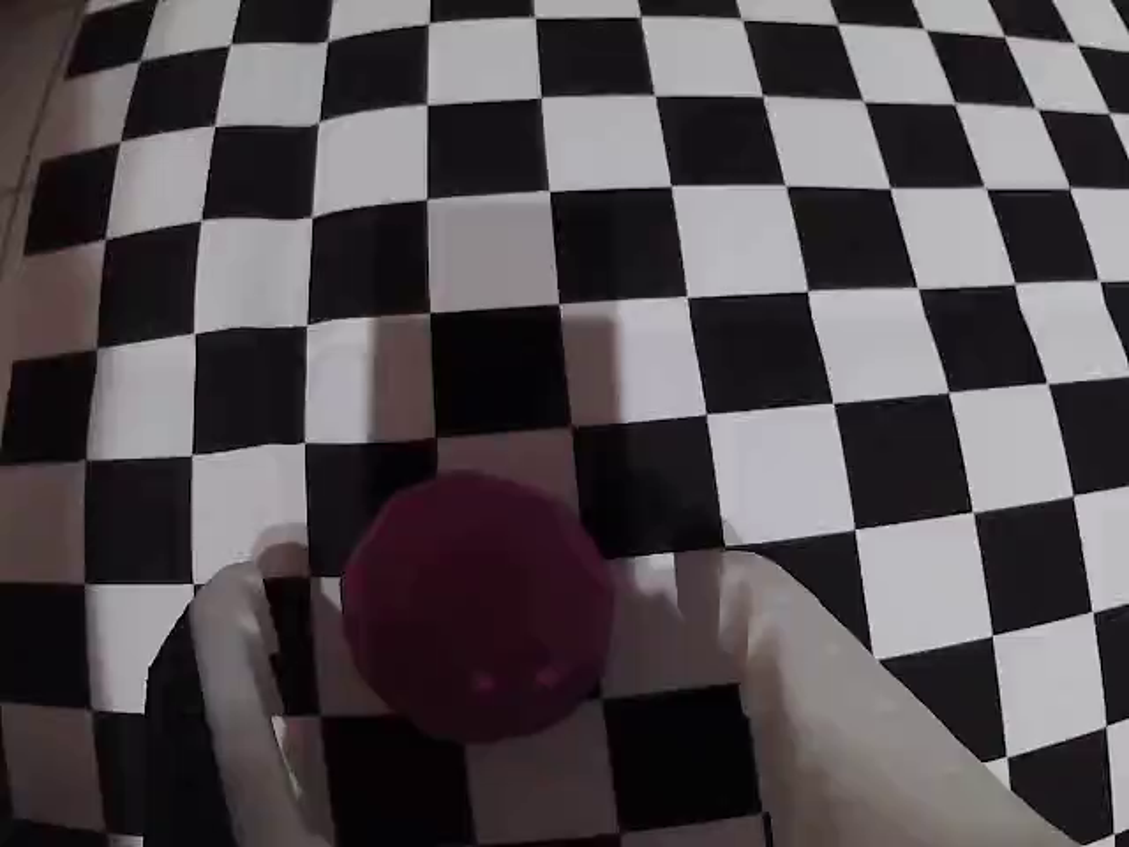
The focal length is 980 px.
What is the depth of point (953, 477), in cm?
14.7
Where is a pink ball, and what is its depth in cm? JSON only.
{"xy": [477, 609], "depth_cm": 10.7}
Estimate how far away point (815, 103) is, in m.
0.169
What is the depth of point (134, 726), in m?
0.122
